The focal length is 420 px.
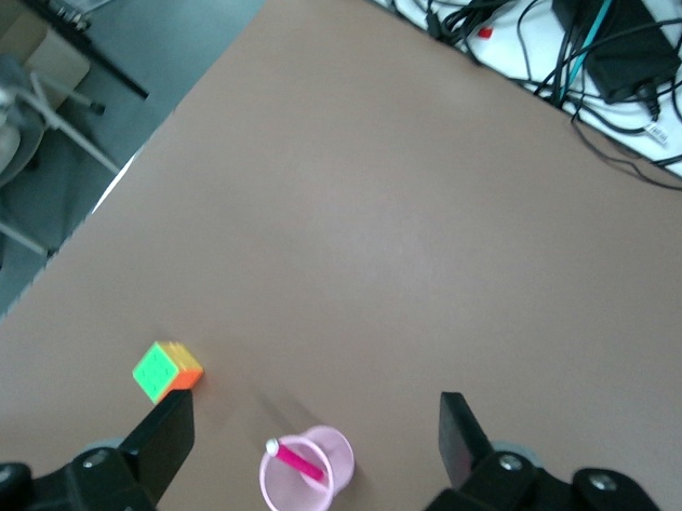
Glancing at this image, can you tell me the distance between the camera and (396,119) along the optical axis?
0.642 metres

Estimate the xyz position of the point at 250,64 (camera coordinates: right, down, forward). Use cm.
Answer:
(-16.4, -34.5, 75.5)

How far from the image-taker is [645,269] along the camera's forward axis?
0.496 metres

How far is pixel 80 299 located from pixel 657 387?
886 mm

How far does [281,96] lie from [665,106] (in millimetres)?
556

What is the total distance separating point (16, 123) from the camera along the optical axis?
56.79 inches

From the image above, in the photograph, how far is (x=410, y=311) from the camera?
1.876 feet

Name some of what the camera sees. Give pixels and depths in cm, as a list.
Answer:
- pink cup (343, 454): 53.0 cm

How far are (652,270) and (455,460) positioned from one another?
500 millimetres

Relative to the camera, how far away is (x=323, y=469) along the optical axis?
0.540m

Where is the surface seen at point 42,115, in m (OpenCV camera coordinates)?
(-1.132, -0.533, 1.586)

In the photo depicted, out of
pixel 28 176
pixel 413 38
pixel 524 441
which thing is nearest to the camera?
pixel 524 441

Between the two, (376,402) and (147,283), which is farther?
(147,283)

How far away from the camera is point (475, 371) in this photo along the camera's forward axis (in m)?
0.529

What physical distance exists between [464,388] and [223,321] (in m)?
0.372

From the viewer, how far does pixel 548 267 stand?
0.530 metres

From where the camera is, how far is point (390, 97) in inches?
25.76

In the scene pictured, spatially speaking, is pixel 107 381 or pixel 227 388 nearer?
pixel 227 388
